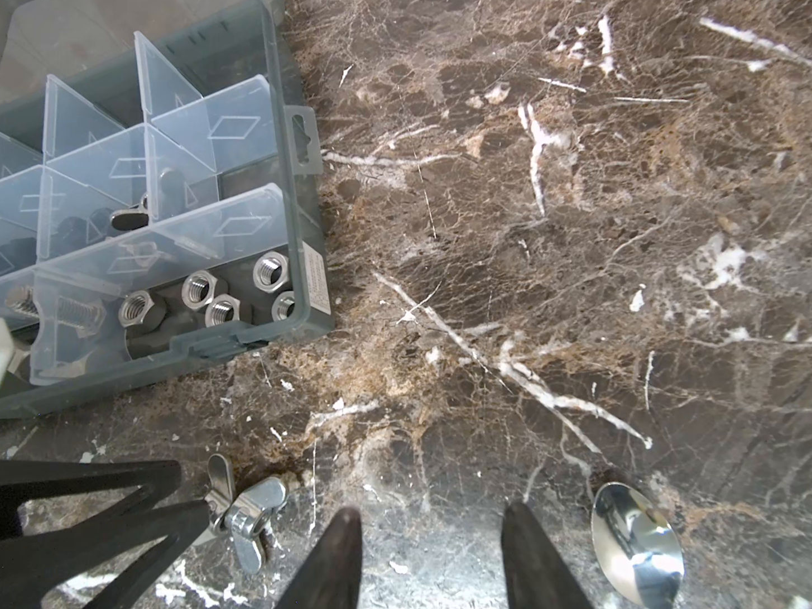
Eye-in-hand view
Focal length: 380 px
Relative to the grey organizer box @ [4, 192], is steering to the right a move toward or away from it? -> away from
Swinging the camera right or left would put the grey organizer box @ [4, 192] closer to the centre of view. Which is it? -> left
